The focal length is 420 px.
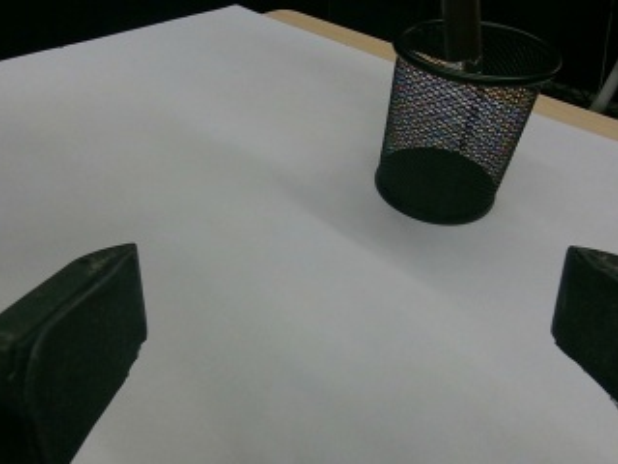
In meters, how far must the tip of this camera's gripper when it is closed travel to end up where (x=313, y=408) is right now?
0.10

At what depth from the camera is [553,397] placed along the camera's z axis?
186 millimetres

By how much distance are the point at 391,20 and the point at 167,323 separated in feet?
5.50

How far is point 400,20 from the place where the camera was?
5.280 feet

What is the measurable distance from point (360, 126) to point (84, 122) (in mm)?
228

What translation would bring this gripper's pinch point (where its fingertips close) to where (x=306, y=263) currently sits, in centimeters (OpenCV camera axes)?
(-1.1, 1.0, 12.7)

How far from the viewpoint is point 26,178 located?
11.25 inches

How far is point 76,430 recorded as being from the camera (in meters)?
0.06

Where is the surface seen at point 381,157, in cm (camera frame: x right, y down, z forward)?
(4.9, -5.0, 28.3)

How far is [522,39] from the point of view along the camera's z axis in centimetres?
24.6

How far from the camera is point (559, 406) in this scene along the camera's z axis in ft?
0.60

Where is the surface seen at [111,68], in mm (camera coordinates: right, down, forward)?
(-199, -164, 419)

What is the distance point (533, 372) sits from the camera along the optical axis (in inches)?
7.64

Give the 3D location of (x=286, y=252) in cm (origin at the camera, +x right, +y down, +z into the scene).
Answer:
(-1.3, 1.2, 24.5)

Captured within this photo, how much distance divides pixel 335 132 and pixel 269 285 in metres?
0.17

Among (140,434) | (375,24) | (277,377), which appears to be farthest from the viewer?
(375,24)

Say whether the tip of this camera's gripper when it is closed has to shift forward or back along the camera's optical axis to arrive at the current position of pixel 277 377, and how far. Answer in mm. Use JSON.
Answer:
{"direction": "forward", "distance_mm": 76}

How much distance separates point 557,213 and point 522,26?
1669mm

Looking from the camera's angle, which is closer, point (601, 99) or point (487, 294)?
point (487, 294)

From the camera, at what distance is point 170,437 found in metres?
0.17

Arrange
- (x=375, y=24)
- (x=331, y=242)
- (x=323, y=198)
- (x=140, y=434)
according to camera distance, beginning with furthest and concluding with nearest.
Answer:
(x=375, y=24), (x=323, y=198), (x=331, y=242), (x=140, y=434)

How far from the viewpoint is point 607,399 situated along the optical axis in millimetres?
186

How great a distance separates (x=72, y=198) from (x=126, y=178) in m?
0.04

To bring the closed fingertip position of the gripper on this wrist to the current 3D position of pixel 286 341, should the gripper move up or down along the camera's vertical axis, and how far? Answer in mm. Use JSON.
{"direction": "down", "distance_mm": 44}

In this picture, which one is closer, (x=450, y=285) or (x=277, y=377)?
(x=277, y=377)

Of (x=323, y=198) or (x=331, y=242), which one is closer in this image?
(x=331, y=242)

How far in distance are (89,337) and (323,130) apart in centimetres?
30.2
